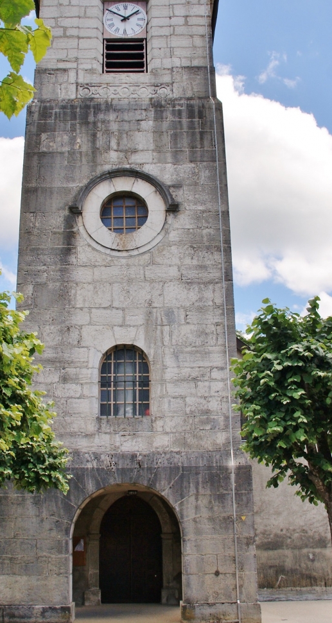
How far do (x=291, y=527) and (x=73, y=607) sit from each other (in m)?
6.17

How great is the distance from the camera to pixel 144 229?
49.1 feet

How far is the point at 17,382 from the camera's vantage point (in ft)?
29.8

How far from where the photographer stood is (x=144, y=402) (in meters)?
14.0

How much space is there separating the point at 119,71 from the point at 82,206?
13.2 feet

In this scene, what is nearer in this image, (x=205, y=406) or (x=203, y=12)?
(x=205, y=406)

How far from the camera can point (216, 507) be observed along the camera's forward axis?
13.2 meters

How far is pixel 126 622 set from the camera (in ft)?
43.9

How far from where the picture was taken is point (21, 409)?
8891mm

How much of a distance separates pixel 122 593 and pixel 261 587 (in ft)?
11.2

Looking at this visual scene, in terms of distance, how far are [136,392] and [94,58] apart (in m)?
8.35

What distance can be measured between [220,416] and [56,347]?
3.70 metres

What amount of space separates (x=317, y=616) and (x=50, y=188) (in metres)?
10.7

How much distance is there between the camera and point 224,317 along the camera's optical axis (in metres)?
14.3

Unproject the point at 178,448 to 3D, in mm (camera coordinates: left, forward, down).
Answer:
(-242, 13505, 2748)

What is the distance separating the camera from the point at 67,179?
49.9 feet

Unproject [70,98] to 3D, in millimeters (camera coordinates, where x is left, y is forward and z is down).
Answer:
(2287, 15791, -5134)

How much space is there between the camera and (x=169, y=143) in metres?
15.5

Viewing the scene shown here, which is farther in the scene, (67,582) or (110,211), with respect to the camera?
(110,211)

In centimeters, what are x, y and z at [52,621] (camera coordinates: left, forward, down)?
(213, 1258, 579)

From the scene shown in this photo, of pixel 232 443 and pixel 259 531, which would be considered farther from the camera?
pixel 259 531
